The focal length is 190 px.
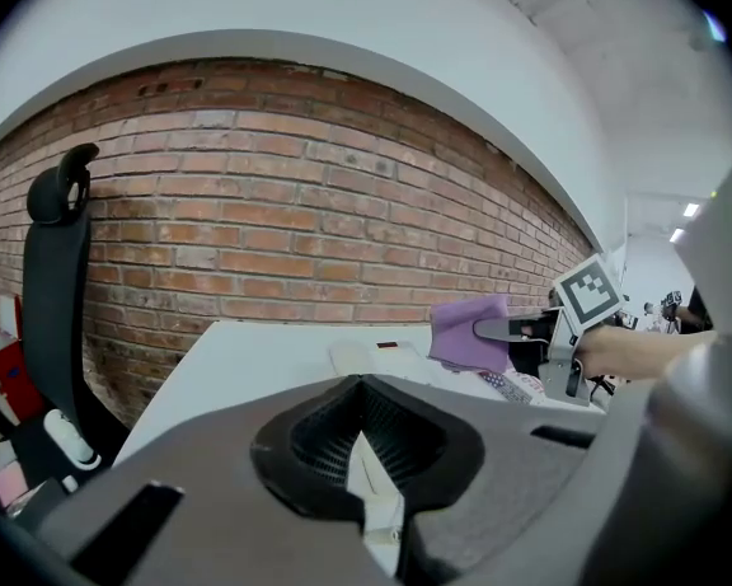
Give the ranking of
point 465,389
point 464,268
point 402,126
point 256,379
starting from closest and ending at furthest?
point 256,379 → point 465,389 → point 402,126 → point 464,268

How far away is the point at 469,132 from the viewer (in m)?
0.512

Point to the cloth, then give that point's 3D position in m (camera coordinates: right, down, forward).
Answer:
[469, 333], at (0.159, 0.064, 0.275)

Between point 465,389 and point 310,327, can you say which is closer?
point 465,389

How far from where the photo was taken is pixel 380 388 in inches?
3.61

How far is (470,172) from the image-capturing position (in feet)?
1.827

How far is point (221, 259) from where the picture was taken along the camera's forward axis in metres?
0.390

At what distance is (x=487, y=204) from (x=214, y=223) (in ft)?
2.872

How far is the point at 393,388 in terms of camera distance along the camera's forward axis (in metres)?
0.092

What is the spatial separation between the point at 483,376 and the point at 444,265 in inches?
14.48

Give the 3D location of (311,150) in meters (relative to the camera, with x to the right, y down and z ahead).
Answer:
(-0.130, -0.349, 0.390)

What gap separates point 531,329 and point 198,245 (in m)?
0.645

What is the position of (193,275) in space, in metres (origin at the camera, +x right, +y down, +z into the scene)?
(-0.424, -0.039, 0.373)

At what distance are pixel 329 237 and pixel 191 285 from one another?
0.379 m

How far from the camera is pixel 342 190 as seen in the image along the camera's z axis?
44.6 cm

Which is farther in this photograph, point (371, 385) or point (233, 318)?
point (233, 318)

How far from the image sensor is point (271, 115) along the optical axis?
32.8 centimetres

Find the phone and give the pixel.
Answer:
(380,360)

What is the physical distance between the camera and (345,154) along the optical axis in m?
0.418
